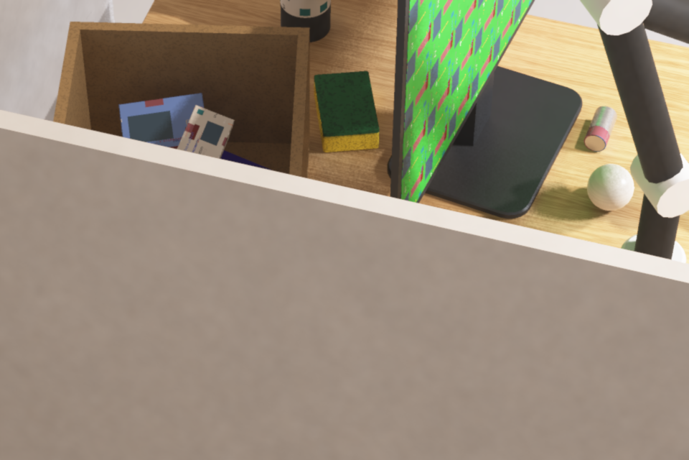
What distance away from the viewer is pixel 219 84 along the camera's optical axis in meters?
2.343

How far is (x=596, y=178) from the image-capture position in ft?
7.614

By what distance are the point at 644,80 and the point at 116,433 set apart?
2.010 ft

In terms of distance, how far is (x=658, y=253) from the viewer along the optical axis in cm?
222.7

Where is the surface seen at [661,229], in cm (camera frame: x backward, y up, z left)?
(-220.0, 0.0, -32.9)

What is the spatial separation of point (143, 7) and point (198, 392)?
1883mm

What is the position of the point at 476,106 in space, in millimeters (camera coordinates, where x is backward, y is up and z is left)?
(-2352, 138, -146)

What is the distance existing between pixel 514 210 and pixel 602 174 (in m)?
0.104

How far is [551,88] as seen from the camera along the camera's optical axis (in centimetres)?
246.4

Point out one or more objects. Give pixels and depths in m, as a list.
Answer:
- monitor [475, 100]: 2.299 m
- battery [600, 129]: 2.398 m

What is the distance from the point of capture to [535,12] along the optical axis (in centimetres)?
376.8

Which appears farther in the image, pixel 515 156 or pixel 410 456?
pixel 515 156

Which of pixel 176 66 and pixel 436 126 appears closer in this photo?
pixel 436 126

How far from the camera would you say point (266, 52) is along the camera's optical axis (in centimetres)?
230.5

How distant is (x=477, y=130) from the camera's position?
2396 mm

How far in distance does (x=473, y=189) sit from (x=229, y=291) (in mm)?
565

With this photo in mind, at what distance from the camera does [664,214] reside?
216.4 centimetres
